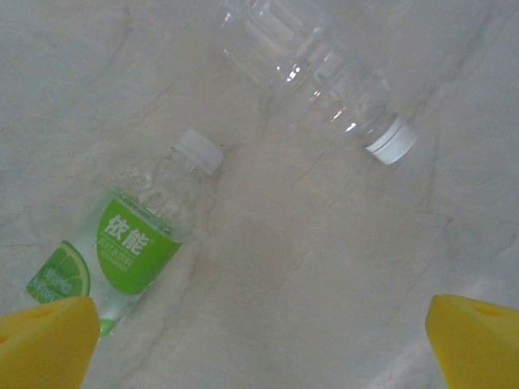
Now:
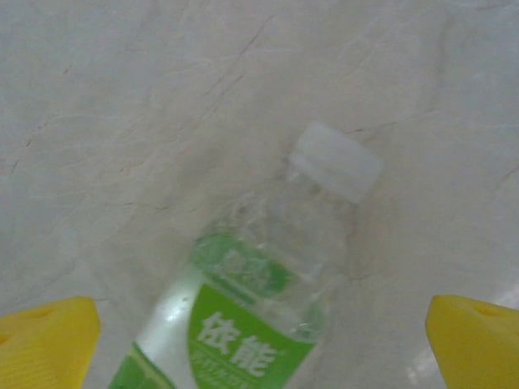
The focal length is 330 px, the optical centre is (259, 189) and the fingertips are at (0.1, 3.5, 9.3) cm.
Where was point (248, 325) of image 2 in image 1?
[135, 223]
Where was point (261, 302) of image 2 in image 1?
[144, 211]
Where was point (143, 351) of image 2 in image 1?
[68, 241]
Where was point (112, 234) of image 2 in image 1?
[53, 197]
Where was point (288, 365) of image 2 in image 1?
[154, 249]
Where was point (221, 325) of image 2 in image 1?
[119, 222]
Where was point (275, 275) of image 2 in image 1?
[156, 200]
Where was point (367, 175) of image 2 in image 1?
[213, 158]
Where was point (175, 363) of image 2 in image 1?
[87, 245]
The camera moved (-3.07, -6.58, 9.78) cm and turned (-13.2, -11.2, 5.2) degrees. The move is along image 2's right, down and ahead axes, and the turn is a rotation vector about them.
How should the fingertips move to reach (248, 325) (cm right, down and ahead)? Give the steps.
In image 1: (135, 223)
Lens distortion: small
Without the rotation = (135, 223) rotated by (13.2, 11.2, -5.2) degrees = (205, 154)
Shift in y = 154 - 325 = -171 px
Pixels from centre = 154 - 189 = -35 px
Depth = (focal length * move down - pixels from centre * move ahead) / shift = (330 * (-6.58) - (-35) * 9.78) / (-171) = (-2171.4 - (-342.3)) / (-171) = -1829.1 / (-171) = 10.7 cm
Right of the camera = (x - centre x) * depth / focal length = (248 - 259) * 10.7 / 330 = -0.4 cm
Down from the camera = (y - centre y) * depth / focal length = (325 - 189) * 10.7 / 330 = 4.4 cm
From the fingertips = (right, down, depth) - fingertips = (-0.4, 4.4, 10.7) - (0.1, 3.5, 9.3) = (-0.5, 0.9, 1.4) cm
Between the fingers? maybe
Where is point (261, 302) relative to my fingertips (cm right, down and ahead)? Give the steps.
In image 1: (144, 211)
Lens distortion: small
Without the rotation = (144, 211) rotated by (13.2, 11.2, -5.2) degrees = (211, 142)
Shift in y = 142 - 302 = -160 px
Pixels from centre = 142 - 189 = -47 px
Depth = (focal length * move down - pixels from centre * move ahead) / shift = (330 * (-6.58) - (-47) * 9.78) / (-160) = (-2171.4 - (-459.66)) / (-160) = -1711.74 / (-160) = 10.7 cm
Right of the camera = (x - centre x) * depth / focal length = (261 - 259) * 10.7 / 330 = 0.1 cm
Down from the camera = (y - centre y) * depth / focal length = (302 - 189) * 10.7 / 330 = 3.7 cm
From the fingertips = (right, down, depth) - fingertips = (0.1, 3.7, 10.7) - (0.1, 3.5, 9.3) = (0.0, 0.2, 1.4) cm
Between the fingers? maybe
